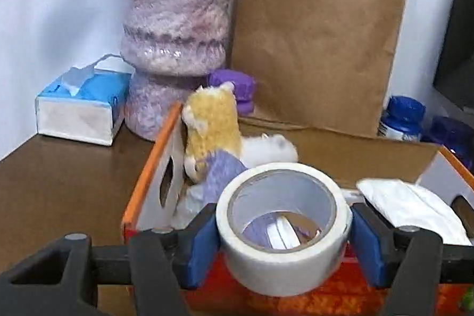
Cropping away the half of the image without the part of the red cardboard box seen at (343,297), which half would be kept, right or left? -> Right
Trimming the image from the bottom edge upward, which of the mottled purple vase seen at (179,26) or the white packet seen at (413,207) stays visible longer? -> The mottled purple vase
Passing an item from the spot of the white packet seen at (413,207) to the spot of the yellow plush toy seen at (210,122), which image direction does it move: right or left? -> Left
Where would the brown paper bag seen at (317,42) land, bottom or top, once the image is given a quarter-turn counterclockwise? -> Top
